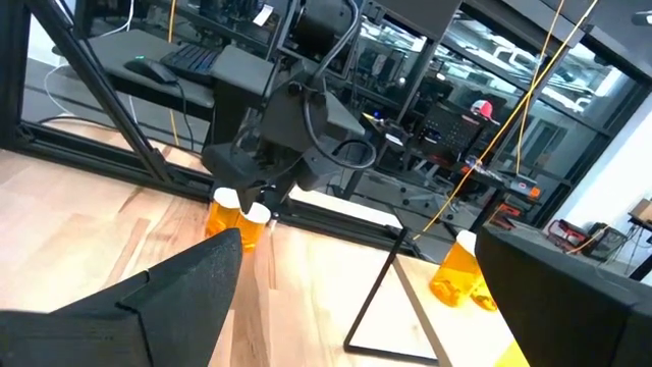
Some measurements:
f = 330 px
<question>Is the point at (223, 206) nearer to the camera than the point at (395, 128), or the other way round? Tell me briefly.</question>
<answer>the point at (223, 206)</answer>
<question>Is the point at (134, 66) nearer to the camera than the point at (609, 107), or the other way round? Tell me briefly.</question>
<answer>the point at (134, 66)</answer>
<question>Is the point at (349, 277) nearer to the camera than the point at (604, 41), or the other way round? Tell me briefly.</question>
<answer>the point at (349, 277)</answer>
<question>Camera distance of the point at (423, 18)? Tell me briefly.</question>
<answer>It's about 3.18 m away.</answer>
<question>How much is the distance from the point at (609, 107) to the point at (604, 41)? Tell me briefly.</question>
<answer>Close to 0.91 m.</answer>
